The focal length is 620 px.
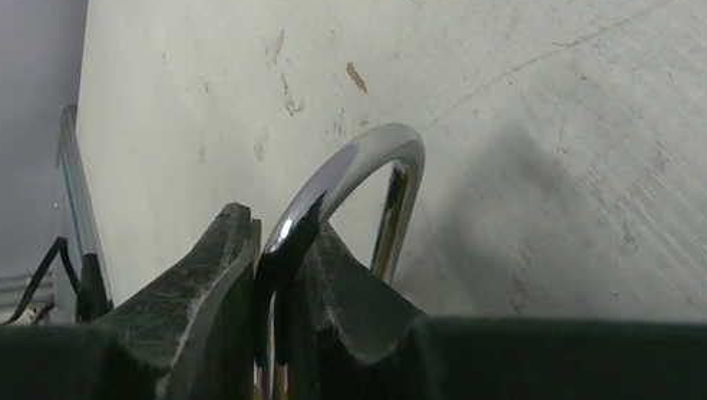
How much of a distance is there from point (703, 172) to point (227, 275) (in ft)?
0.25

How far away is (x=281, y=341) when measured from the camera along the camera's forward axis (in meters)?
0.13

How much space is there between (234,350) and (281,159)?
0.13 m

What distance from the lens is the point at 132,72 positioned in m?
0.40

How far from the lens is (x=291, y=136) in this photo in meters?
0.22

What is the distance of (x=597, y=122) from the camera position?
117 millimetres

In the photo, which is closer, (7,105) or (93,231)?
(93,231)

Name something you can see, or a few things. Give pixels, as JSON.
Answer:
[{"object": "shackle", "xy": [354, 177]}]

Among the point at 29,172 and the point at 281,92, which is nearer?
the point at 281,92

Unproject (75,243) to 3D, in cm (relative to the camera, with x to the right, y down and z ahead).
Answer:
(-27.0, 4.2, 58.3)

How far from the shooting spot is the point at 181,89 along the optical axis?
0.32 metres

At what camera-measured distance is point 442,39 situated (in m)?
0.15

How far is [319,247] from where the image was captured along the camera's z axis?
0.371 feet

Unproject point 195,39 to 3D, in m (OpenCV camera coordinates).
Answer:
(-0.077, -0.078, 0.291)

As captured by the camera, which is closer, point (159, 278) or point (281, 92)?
point (159, 278)

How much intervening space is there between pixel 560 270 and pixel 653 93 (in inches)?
1.50

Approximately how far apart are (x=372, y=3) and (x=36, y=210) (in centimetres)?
68.9

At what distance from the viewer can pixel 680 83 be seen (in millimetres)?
104
